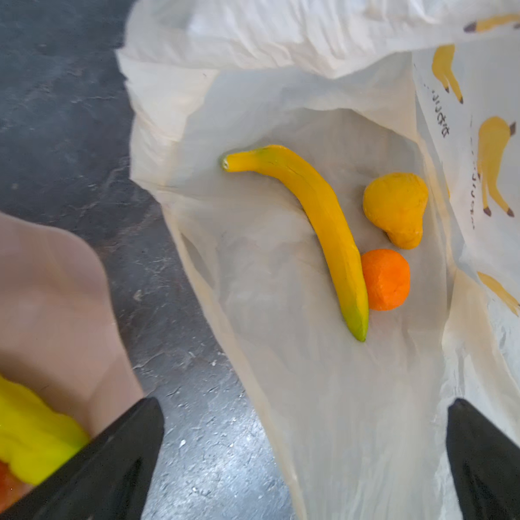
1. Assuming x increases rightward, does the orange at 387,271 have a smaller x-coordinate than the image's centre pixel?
No.
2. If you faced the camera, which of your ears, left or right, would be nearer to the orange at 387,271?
Left.
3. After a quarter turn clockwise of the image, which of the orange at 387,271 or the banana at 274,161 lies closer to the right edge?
The banana.
